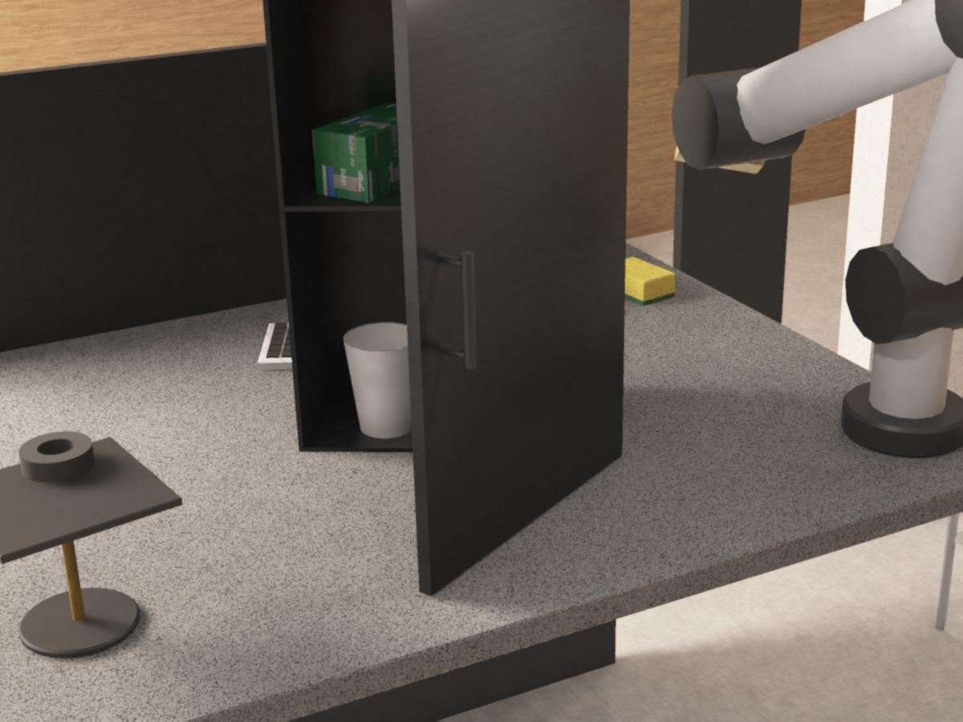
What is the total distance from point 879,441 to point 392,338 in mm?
547

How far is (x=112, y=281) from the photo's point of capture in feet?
6.377

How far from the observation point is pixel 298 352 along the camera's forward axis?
159.6 cm

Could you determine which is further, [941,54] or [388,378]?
[388,378]

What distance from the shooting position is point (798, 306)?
164.07 inches

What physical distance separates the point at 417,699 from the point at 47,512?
129.9cm

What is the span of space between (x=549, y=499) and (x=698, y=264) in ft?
5.926

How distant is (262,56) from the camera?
6.330ft

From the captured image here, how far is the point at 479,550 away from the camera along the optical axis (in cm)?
139.3

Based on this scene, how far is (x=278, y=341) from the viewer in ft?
6.160

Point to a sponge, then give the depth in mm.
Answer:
[648,282], 1997 mm

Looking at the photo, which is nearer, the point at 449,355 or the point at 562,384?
the point at 449,355

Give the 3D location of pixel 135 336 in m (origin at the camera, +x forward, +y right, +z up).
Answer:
(1.949, -0.459, 0.032)

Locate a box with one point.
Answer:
(359, 156)

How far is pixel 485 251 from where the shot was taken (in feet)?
4.240

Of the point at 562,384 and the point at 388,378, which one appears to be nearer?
the point at 562,384

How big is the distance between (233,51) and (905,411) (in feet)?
3.152

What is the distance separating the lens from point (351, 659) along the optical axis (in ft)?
4.128

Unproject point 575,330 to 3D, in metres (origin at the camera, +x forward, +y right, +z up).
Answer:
(1.453, 0.093, 0.030)
